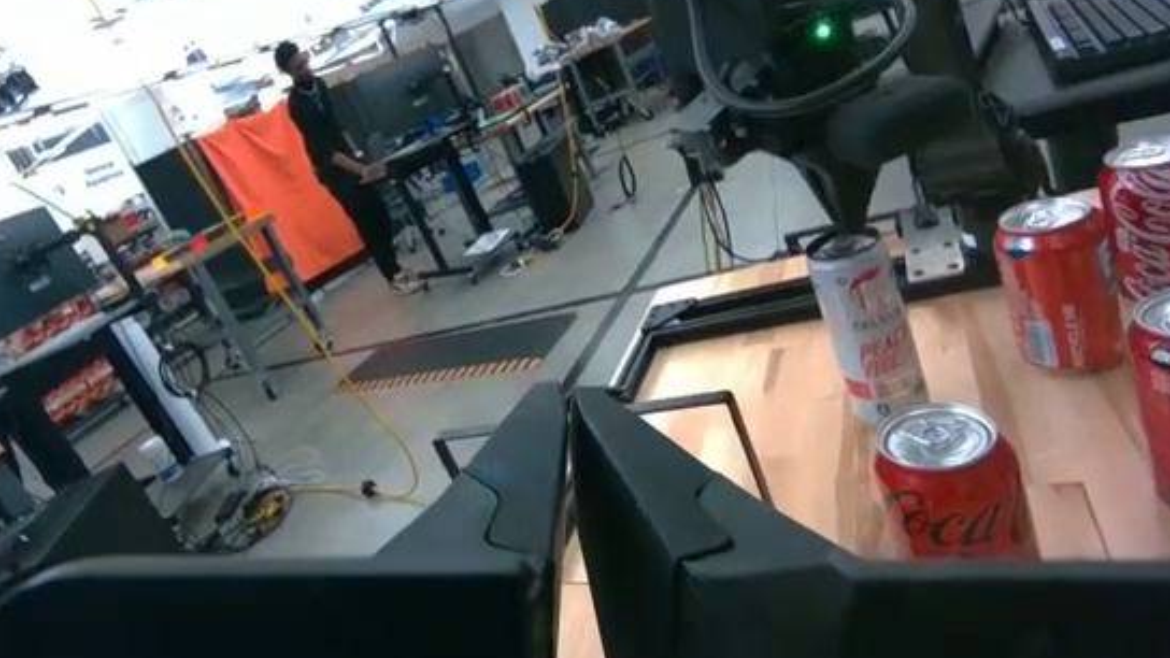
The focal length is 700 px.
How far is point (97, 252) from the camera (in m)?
3.303
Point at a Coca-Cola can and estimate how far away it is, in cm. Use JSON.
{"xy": [949, 476], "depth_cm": 33.2}
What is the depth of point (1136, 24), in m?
0.878
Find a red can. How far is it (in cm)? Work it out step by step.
Position in the image: (1052, 254)
Edge pixels: (1044, 198), (1072, 370)
Size in the image = √((1072 - 1044)² + (370 - 198)²) = 174 px
True size ≈ 13.0 cm
Depth = focal length · true size / size in the image = 700 · 13.0 / 174 = 52.3 cm
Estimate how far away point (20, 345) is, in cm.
285.3
